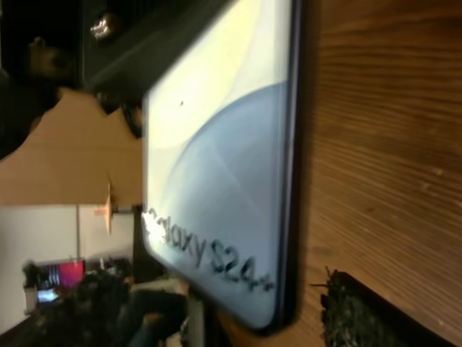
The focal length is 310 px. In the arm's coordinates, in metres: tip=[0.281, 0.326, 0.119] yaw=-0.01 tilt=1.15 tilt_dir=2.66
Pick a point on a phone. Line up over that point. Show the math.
Phone: pixel (221, 165)
Spot straight below the gripper: (226, 287)
Offset right in the picture ≈ 0.011 m
Offset up in the picture ≈ 0.037 m
Picture right, in the arm's axes = (cos(yaw), sin(yaw)) = (cos(-0.01), sin(-0.01)) = (1.000, -0.010)
Picture up, in the arm's axes = (-sin(yaw), cos(yaw)) = (0.010, 1.000)
Move = offset right × picture right + offset up × picture up = 0.011 × (1.000, -0.010) + 0.037 × (0.010, 1.000) = (0.011, 0.037) m
Target = tip + move = (0.281, 0.326) + (0.011, 0.037) = (0.292, 0.363) m
Distance to move = √(0.011² + 0.037²) = 0.039 m
Lined up before the move (within 0.02 m)? 0.039 ≥ 0.02, so no
